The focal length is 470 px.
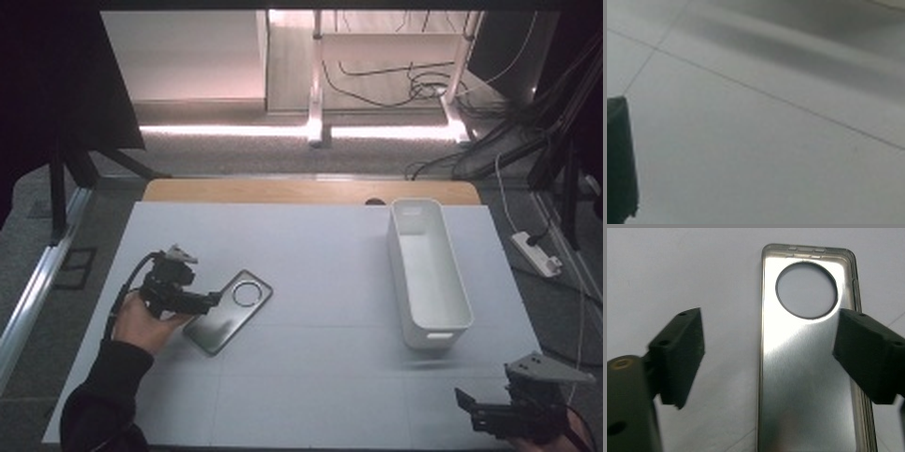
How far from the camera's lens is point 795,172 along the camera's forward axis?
0.538 feet

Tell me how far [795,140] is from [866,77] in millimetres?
36

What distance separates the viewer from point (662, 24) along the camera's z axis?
20.1 cm

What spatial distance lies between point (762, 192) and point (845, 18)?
7.7 centimetres

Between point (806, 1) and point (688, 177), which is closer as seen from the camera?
point (688, 177)

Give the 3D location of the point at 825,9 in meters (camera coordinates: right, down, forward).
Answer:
(0.029, -0.042, 0.190)

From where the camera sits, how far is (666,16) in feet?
0.664

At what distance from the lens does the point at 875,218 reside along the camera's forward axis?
0.152m

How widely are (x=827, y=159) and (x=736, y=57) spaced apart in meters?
0.055

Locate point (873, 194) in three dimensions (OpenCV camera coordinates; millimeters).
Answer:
(40, 28, 156)

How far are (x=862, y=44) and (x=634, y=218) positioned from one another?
0.104 metres

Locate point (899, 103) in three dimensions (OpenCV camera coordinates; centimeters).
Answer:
(5.3, -0.3, 16.8)

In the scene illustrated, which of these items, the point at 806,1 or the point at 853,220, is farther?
the point at 806,1

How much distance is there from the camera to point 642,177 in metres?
0.173

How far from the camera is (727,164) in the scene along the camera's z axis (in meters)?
0.170

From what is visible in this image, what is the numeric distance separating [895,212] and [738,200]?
0.172 feet

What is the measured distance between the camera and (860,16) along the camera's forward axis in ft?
0.612

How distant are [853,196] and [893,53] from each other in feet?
0.192

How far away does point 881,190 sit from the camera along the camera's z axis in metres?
0.156

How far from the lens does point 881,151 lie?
0.161 metres
